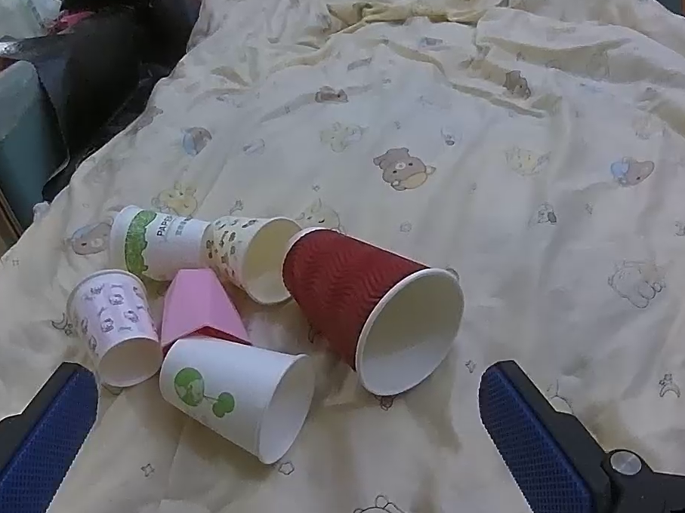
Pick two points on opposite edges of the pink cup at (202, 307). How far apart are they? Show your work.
Actual span ≈ 5.2 cm
Edges: (162, 310), (234, 305)
Span in pixels = sqrt((234 - 162)^2 + (310 - 305)^2) = 72 px
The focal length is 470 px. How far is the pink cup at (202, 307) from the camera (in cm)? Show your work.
Distance from the camera = focal length * actual span / span in pixels = 470 * 5.2 / 72 = 33.9 cm
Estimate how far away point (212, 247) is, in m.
0.39
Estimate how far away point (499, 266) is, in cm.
33.7
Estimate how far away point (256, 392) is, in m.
0.24
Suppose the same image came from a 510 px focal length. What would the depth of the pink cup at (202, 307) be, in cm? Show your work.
Distance from the camera = focal length * actual span / span in pixels = 510 * 5.2 / 72 = 36.8 cm
